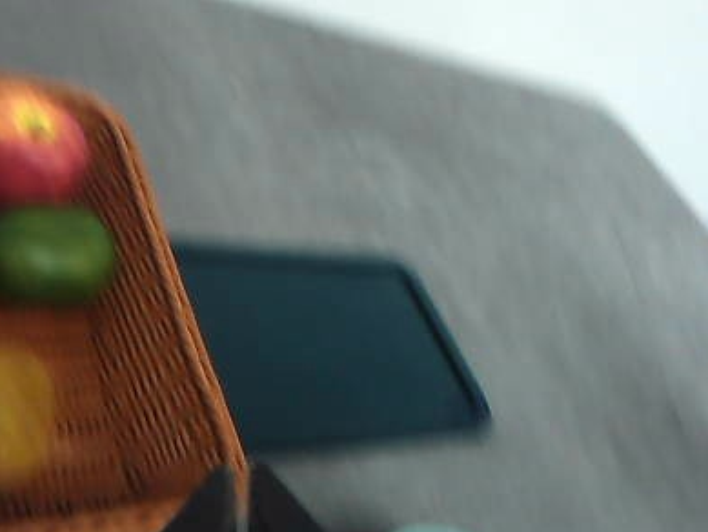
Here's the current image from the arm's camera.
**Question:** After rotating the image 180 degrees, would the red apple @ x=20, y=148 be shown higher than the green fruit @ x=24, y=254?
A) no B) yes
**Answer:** A

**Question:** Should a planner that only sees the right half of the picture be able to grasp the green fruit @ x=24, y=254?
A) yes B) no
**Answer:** B

